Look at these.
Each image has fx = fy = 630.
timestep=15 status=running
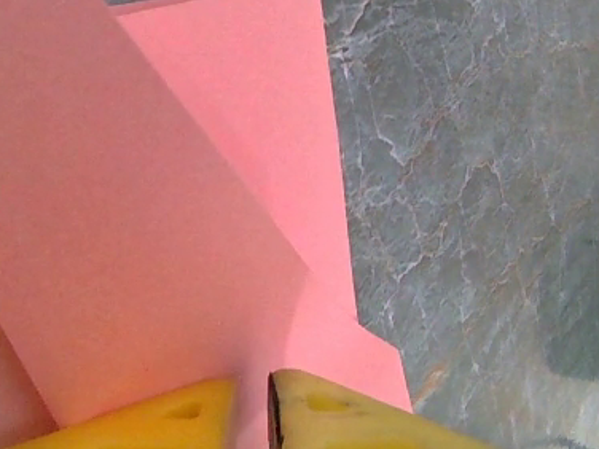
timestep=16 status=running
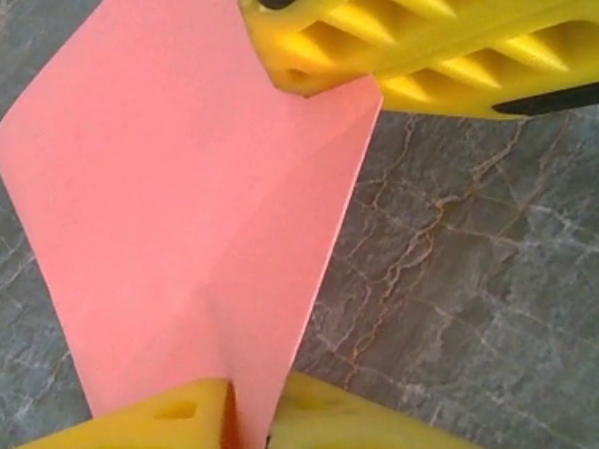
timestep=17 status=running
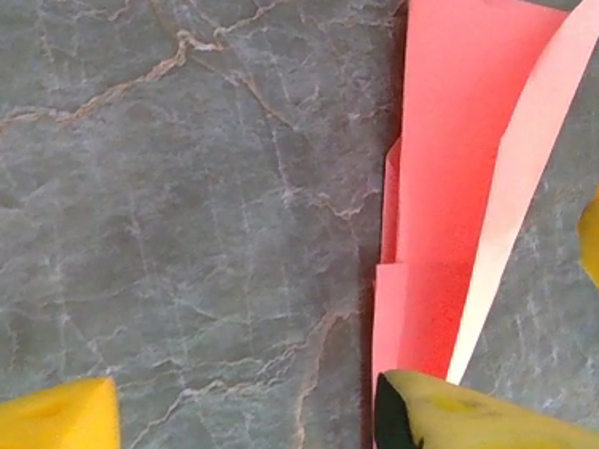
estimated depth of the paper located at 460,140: 9.1 in.
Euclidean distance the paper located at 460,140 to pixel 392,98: 1.2 in.
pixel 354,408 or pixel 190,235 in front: Pixel 190,235.
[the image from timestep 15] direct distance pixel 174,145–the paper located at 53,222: 0.7 in.
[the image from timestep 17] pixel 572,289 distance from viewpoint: 12.2 in.
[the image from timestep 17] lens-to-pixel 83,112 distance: 5.5 in.
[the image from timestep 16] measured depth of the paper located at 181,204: 5.8 in.
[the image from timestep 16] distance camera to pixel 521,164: 5.3 in.
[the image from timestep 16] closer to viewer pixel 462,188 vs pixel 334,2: Pixel 334,2.
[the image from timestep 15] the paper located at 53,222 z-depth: 2.7 in.
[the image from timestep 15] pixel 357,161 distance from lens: 4.9 in.
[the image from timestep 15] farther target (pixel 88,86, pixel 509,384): Pixel 509,384.
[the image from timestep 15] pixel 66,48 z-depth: 2.6 in.
